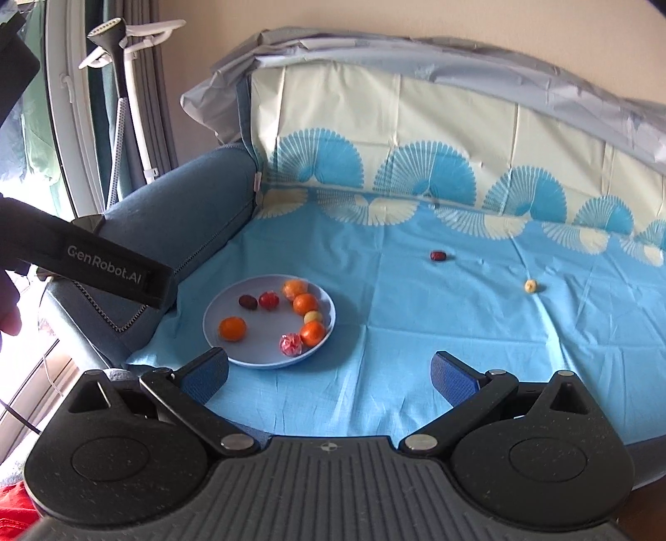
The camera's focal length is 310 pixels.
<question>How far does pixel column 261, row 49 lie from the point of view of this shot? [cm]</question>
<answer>66.9 centimetres</answer>
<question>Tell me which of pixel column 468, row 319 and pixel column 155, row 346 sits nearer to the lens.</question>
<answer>Pixel column 155, row 346</answer>
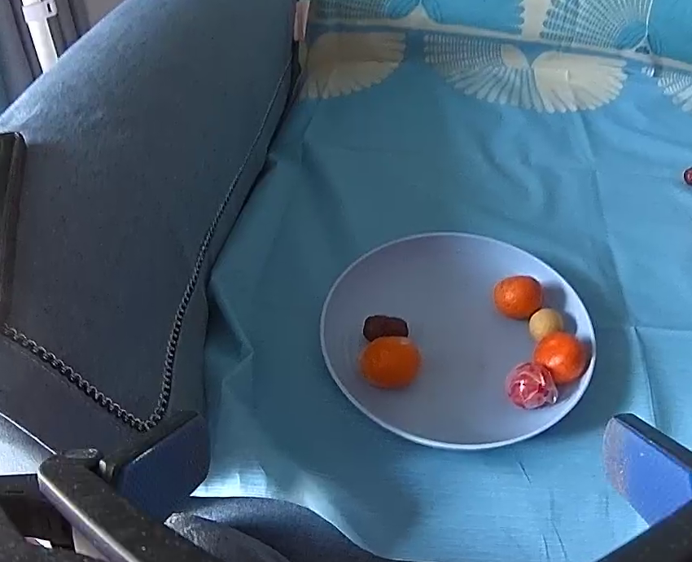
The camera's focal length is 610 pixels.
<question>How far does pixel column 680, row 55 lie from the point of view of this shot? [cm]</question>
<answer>68.9 centimetres</answer>
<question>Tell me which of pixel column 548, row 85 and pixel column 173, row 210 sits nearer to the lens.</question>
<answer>Pixel column 173, row 210</answer>
